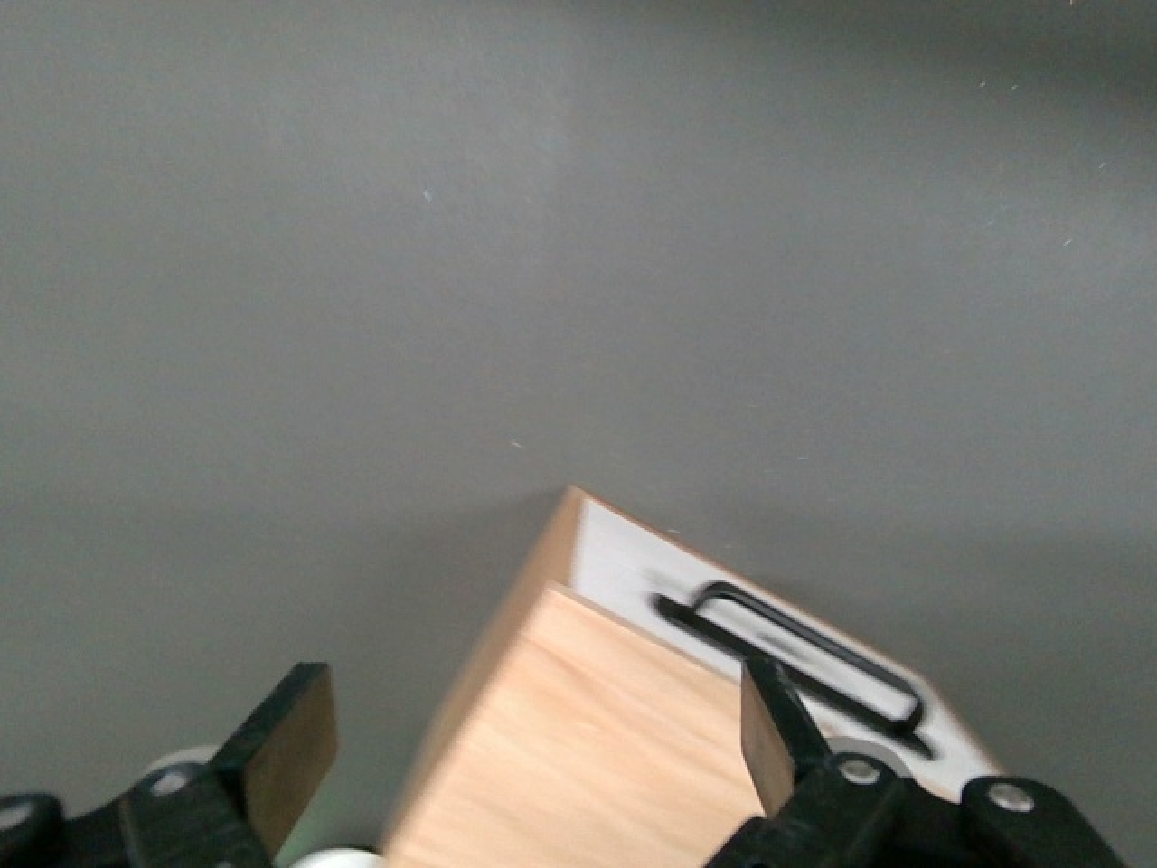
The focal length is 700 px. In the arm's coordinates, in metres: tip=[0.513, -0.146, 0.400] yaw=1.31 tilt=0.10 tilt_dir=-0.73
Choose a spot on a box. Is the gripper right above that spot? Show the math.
Box: pixel (597, 742)
Going straight down, the gripper lands at: (593, 430)
Error right in the image ≈ 0.007 m
Error up in the image ≈ -0.142 m
Image right, in the arm's axes = (cos(yaw), sin(yaw)) = (cos(1.31), sin(1.31)) = (0.258, 0.966)
Image up, in the arm's axes = (-sin(yaw), cos(yaw)) = (-0.966, 0.258)
Move = error right × image right + error up × image up = 0.007 × (0.258, 0.966) + (-0.142) × (-0.966, 0.258) = (0.139, -0.030) m
Goal = tip + move = (0.513, -0.146) + (0.139, -0.030) = (0.652, -0.176) m
Length of the move = √(0.139² + (-0.030)²) = 0.142 m
Lined up (within 0.02 m)? 0.142 ≥ 0.02, so no
